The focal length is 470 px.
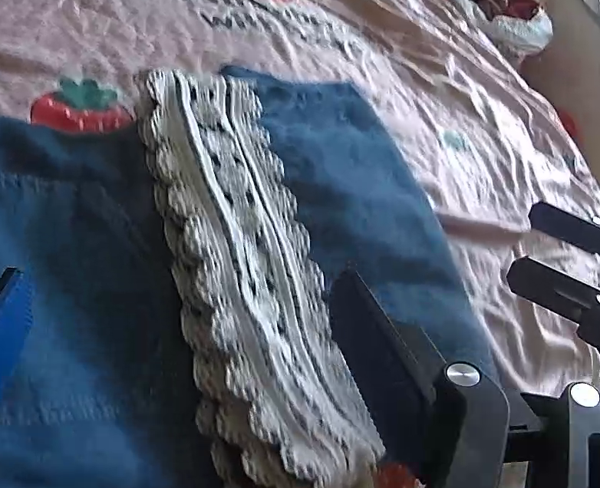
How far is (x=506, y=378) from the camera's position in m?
0.28

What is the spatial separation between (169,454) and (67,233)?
95mm

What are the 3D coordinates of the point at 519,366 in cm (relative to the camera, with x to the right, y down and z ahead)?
(15.6, 8.9, 29.8)

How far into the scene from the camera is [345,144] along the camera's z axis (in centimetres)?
26.4

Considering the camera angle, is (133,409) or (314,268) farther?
(314,268)

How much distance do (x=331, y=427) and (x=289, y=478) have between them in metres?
0.03

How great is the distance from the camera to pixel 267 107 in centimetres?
24.5

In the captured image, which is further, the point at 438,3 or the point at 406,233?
the point at 438,3

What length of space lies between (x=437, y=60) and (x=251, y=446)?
43.7 cm

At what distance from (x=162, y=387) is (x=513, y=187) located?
358 mm

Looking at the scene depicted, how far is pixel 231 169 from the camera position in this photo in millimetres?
205

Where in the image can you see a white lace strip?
(239, 265)

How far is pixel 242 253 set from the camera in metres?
0.19

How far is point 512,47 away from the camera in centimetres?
143.3

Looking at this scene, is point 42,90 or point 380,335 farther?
point 42,90

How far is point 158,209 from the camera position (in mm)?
189

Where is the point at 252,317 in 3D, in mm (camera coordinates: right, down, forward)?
(-17, 28, 181)

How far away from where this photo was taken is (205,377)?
170 mm
